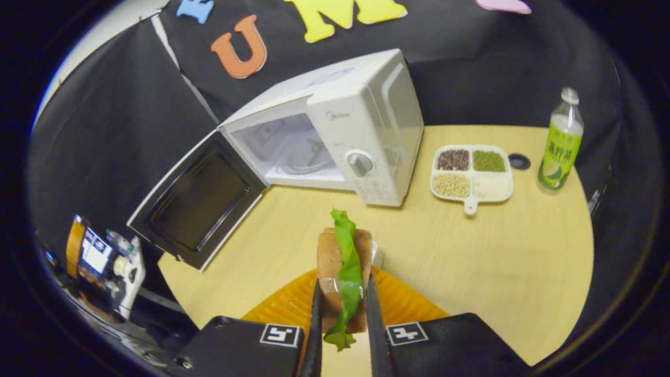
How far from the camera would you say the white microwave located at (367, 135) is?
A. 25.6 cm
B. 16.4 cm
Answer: A. 25.6 cm
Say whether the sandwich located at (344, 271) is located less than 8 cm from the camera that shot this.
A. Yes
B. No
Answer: B. No
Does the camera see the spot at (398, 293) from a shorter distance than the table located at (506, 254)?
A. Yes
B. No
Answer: A. Yes
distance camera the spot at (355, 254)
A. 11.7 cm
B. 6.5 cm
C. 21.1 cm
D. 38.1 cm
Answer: A. 11.7 cm
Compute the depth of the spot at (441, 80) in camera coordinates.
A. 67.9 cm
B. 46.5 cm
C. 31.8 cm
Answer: B. 46.5 cm
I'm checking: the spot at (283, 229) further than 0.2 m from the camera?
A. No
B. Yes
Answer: B. Yes
